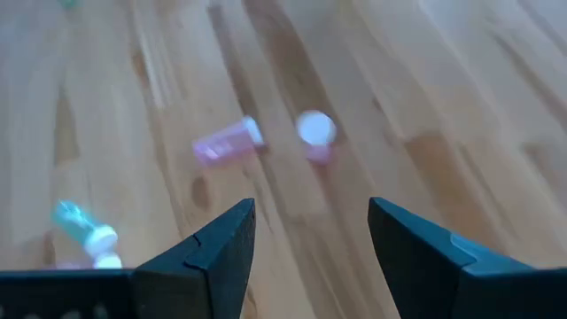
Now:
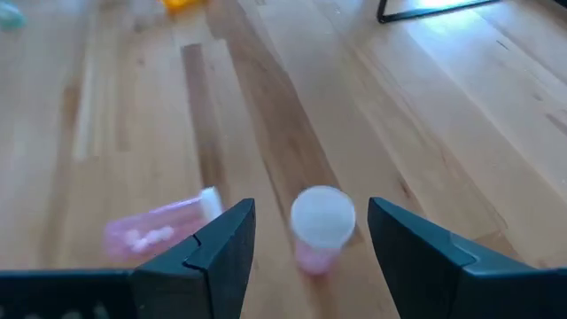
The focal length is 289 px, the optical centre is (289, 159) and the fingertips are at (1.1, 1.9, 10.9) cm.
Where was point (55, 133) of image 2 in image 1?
[137, 91]
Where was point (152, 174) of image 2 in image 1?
[208, 111]
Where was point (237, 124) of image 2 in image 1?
[259, 69]
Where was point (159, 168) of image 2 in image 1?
[211, 106]
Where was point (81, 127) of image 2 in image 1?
[153, 85]
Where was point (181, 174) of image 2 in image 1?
[227, 109]
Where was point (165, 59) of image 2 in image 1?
[196, 20]
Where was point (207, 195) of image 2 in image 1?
[249, 124]
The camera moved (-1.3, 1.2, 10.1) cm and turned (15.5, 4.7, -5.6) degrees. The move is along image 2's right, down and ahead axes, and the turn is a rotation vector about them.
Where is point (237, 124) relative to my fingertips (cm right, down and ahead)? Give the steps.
Match in image 1: (259, 69)
Lens distortion: small
Without the rotation = (259, 69) rotated by (-15.5, -4.7, 5.6) degrees = (242, 146)
Shift in y = 146 − 124 = 22 px
Pixels from centre = 146 − 159 = -13 px
Depth = (focal length × move down − pixels from centre × move ahead) / shift = (289 × 1.2 − (-13) × 10.1) / 22 = (346.8 − (-131.3)) / 22 = 478.1 / 22 = 21.7 cm
Right of the camera = (x − centre x) × depth / focal length = (237 − 289) × 21.7 / 289 = -3.9 cm
Down from the camera = (y − centre y) × depth / focal length = (124 − 159) × 21.7 / 289 = -2.6 cm
Offset = (right, down, depth) − fingertips = (-3.9, -2.6, 21.7) − (1.1, 1.9, 10.9) = (-5.0, -4.5, 10.8) cm
Would the fingertips close on that exact spot? no
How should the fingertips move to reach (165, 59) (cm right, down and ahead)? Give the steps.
Match in image 1: (196, 20)
Lens distortion: small
Without the rotation = (196, 20) rotated by (-15.5, -4.7, 5.6) degrees = (188, 96)
Shift in y = 96 − 59 = 37 px
Pixels from centre = 96 − 159 = -63 px
Depth = (focal length × move down − pixels from centre × move ahead) / shift = (289 × 1.2 − (-63) × 10.1) / 37 = (346.8 − (-636.3)) / 37 = 983.1 / 37 = 26.6 cm
Right of the camera = (x − centre x) × depth / focal length = (165 − 289) × 26.6 / 289 = -11.4 cm
Down from the camera = (y − centre y) × depth / focal length = (59 − 159) × 26.6 / 289 = -9.2 cm
Offset = (right, down, depth) − fingertips = (-11.4, -9.2, 26.6) − (1.1, 1.9, 10.9) = (-12.5, -11.1, 15.7) cm
Would the fingertips close on that exact spot? no
